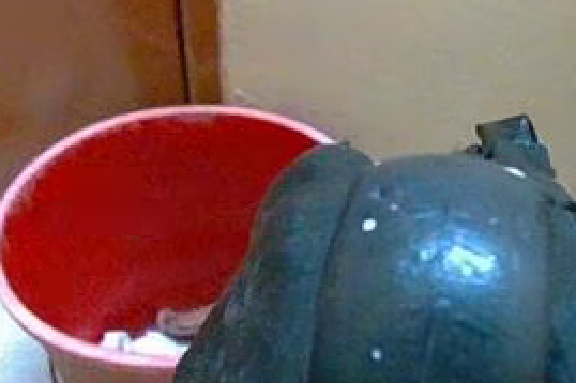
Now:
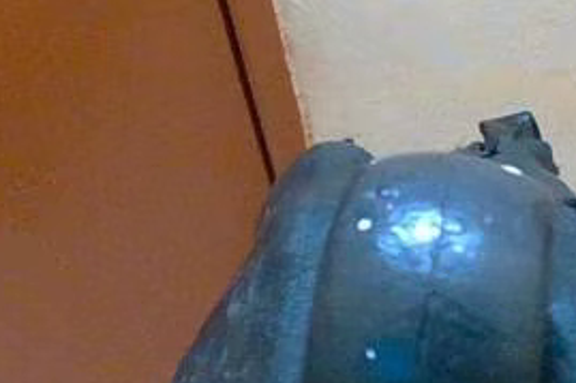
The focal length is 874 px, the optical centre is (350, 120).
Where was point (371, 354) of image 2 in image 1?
moved
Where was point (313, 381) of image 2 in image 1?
on the gripper
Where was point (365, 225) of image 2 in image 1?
moved
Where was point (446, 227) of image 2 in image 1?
moved
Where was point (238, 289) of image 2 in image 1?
on the gripper
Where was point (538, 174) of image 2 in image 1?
on the gripper
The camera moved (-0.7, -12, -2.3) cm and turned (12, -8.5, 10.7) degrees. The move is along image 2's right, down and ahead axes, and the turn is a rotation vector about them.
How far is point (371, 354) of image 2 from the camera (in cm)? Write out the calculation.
Match in image 1: it moved, so can't triangulate
Depth by eye: about 5.8 cm
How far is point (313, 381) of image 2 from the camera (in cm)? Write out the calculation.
Match in image 1: it moves with the camera, so can't triangulate
Depth by eye: about 5.9 cm
